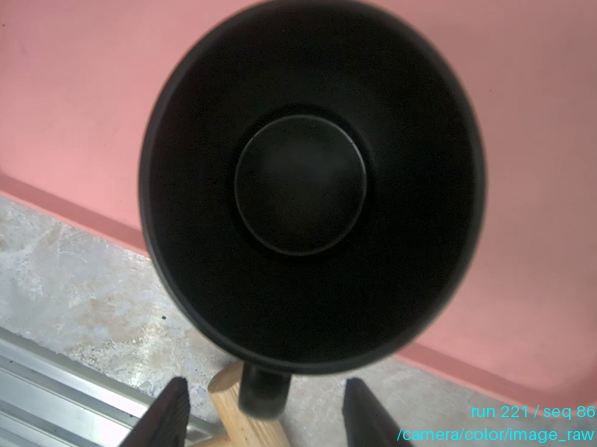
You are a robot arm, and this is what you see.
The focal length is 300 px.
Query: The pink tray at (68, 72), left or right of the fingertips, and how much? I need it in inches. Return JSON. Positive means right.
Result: {"right_in": -4.3}
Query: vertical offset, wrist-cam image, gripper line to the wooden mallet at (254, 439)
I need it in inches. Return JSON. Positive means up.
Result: {"up_in": -3.2}
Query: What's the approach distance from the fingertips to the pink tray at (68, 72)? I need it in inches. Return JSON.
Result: {"estimate_in": 5.0}
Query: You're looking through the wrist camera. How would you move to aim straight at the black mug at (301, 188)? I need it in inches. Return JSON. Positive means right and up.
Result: {"right_in": 0.8, "up_in": 1.2}
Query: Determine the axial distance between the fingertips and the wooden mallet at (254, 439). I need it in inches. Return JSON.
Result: {"estimate_in": 1.3}
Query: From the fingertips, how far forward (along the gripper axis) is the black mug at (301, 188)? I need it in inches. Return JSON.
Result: {"estimate_in": 3.4}
